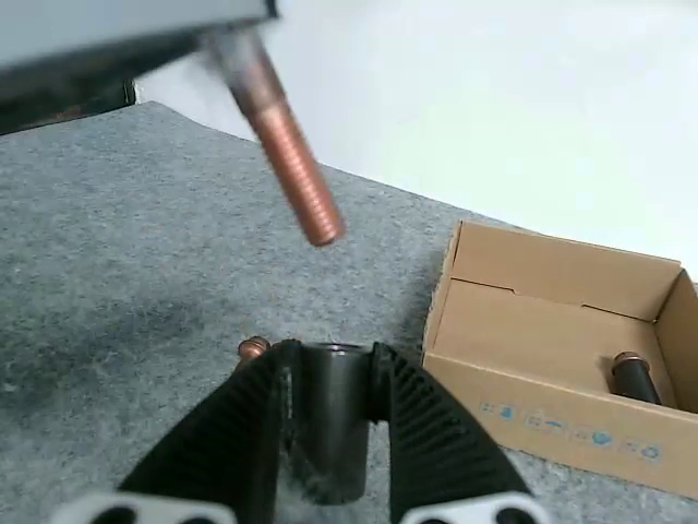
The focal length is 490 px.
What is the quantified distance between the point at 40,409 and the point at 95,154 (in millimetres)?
373

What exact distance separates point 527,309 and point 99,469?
28.0cm

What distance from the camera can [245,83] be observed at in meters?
0.10

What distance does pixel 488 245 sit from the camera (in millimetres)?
358

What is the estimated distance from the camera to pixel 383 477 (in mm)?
234

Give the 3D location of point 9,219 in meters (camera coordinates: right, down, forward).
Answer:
(-0.296, -0.036, 0.414)

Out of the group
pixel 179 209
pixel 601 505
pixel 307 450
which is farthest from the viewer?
pixel 179 209

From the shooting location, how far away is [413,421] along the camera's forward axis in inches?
3.75

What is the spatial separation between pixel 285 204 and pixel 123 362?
0.23m

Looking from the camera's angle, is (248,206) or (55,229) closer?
(55,229)

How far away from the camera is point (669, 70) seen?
1.174 feet

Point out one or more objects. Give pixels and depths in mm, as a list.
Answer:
- black sleeve [327, 432]: 109 mm

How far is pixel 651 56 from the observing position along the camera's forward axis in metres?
0.36

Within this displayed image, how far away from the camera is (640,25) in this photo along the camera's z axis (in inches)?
14.00

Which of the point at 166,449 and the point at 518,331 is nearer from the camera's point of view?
the point at 166,449

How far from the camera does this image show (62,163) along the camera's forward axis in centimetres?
51.8

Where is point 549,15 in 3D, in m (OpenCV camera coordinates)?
(0.146, -0.192, 0.384)

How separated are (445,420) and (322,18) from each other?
0.48 meters
